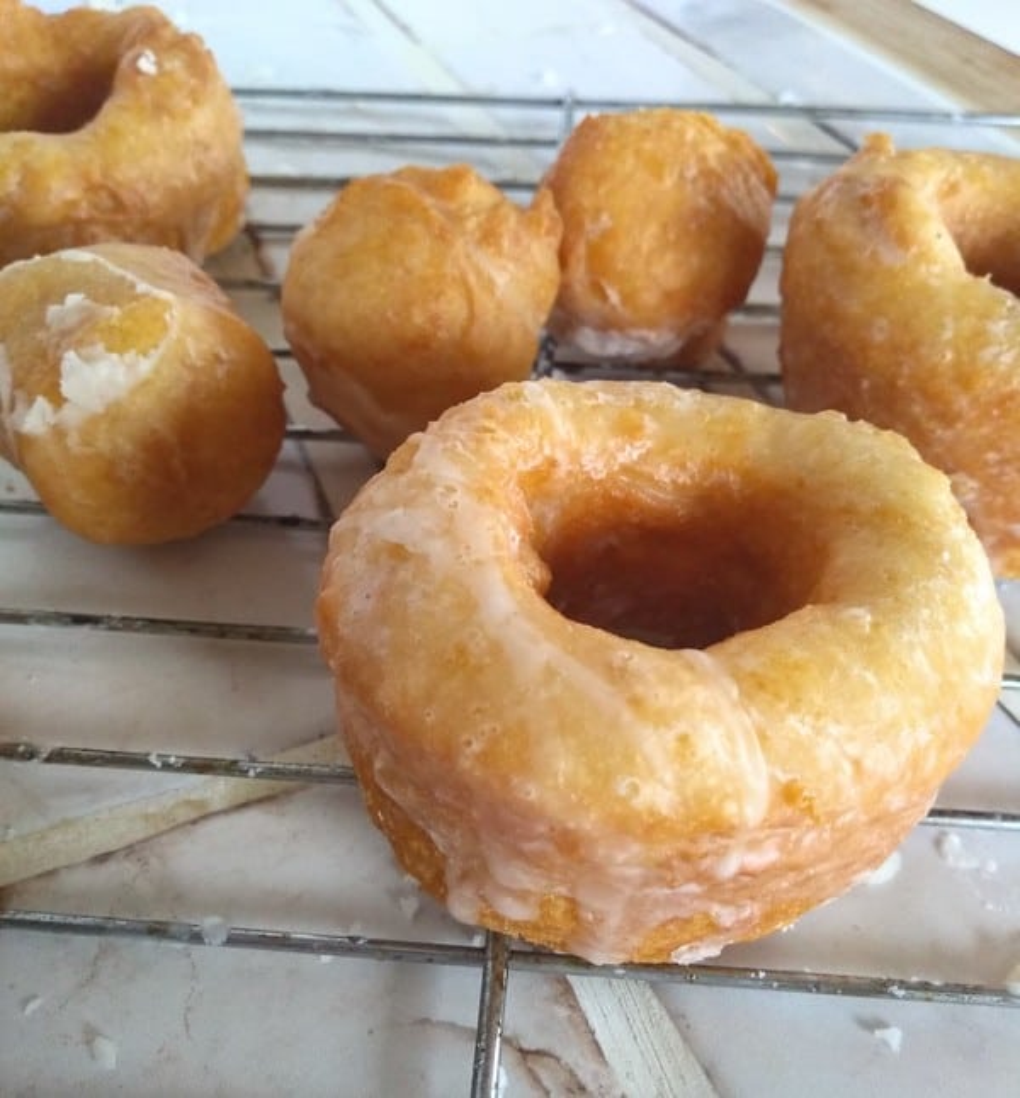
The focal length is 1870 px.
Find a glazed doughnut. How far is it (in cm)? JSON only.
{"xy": [655, 662], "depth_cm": 19.8}
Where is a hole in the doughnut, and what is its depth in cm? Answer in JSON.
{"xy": [682, 573], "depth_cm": 23.5}
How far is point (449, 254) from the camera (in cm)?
25.4
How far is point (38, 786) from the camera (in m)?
0.23
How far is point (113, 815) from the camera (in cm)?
23.0
